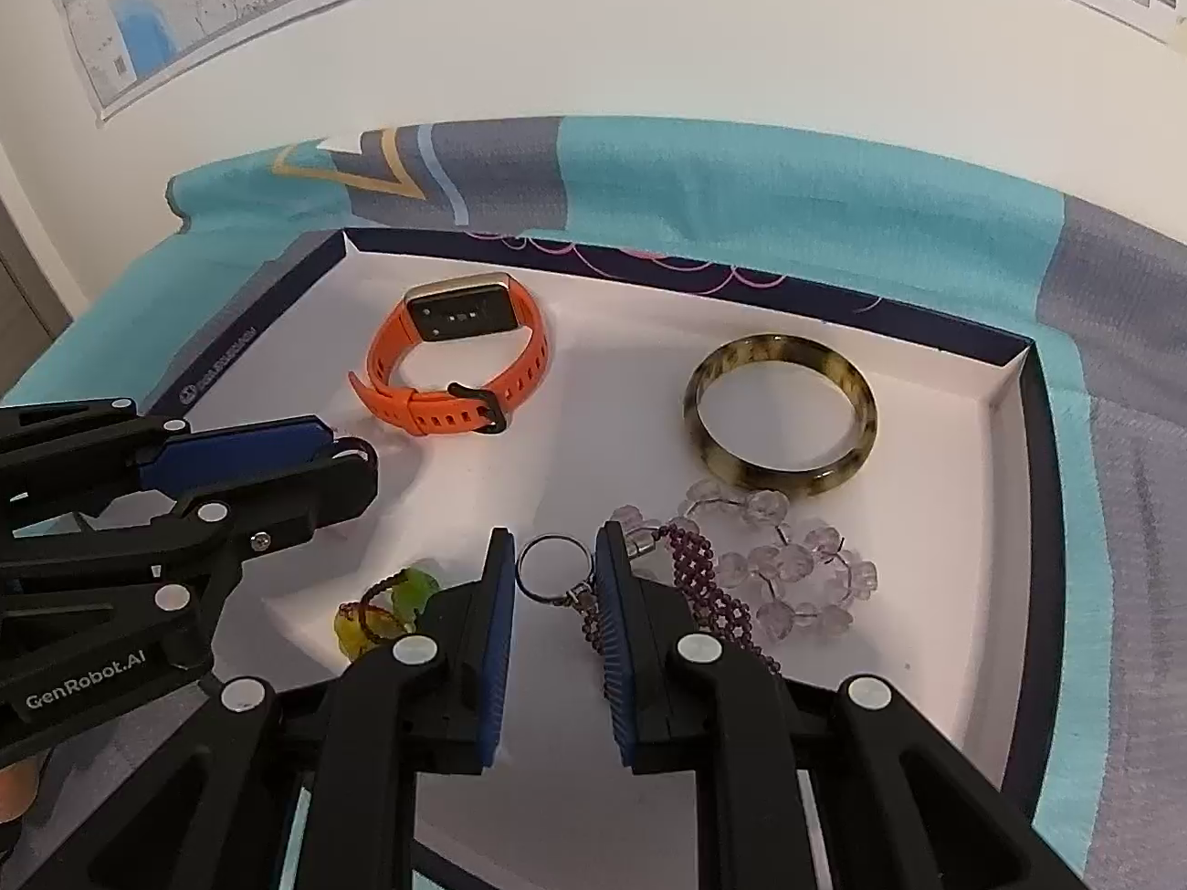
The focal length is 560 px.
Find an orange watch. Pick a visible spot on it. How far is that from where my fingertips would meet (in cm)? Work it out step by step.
Where the fingertips would meet: at (556, 560), depth ≈ 12.9 cm
Orange watch: at (453, 309), depth ≈ 20.8 cm
Forward = object depth - fingertip depth = 20.8 - 12.9 = 7.9 cm
Right of the fingertips ≈ -3.8 cm
Down from the fingertips ≈ -7.3 cm
Distance = √(forward² + right² + down²) = √(7.9² + (-3.8)² + (-7.3)²) = 11.4 cm
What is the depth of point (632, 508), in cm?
15.3
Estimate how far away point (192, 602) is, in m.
0.079
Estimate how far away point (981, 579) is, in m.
0.115
